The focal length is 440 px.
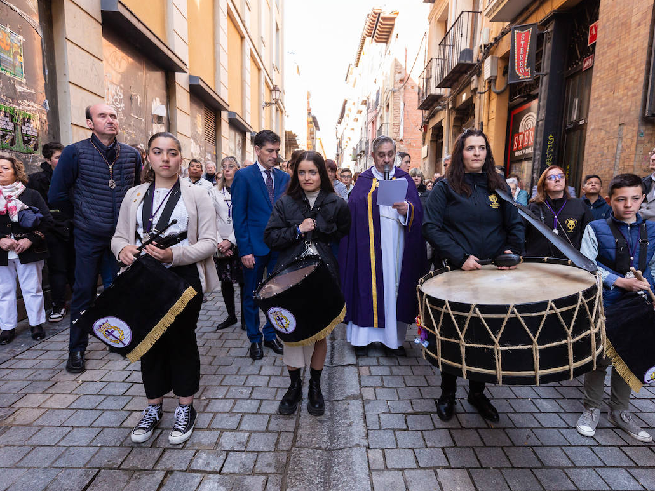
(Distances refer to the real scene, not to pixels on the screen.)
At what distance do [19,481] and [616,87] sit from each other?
26.3 ft

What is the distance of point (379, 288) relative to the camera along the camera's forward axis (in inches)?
170

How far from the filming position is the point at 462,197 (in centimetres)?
322

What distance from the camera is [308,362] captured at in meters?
3.37

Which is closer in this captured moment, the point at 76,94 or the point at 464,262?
the point at 464,262

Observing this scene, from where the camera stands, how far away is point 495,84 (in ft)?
38.3

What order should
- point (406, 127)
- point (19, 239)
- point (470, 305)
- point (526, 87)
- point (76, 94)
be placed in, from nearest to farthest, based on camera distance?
point (470, 305)
point (19, 239)
point (76, 94)
point (526, 87)
point (406, 127)

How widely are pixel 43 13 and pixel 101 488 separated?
19.3 ft

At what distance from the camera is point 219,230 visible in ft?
16.2

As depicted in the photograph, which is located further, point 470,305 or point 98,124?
point 98,124

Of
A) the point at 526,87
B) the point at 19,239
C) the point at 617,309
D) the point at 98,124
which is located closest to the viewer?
the point at 617,309

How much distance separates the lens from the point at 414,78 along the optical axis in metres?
23.5

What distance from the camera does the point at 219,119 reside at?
1434 cm

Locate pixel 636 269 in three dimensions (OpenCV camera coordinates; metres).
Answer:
(2.17, 0.17, 2.93)

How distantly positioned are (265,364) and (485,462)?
224 centimetres

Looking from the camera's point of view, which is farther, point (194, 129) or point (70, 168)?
point (194, 129)

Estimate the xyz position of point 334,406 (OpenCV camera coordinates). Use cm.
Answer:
(6, 126, 340)

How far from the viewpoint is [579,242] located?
4.53 m

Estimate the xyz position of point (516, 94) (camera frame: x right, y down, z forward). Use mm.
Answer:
(4948, -3933, 11255)

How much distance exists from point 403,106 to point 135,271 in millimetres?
25005

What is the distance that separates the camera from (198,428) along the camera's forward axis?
10.1ft

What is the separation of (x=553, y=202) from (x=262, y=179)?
10.3 feet

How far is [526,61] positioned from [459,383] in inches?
314
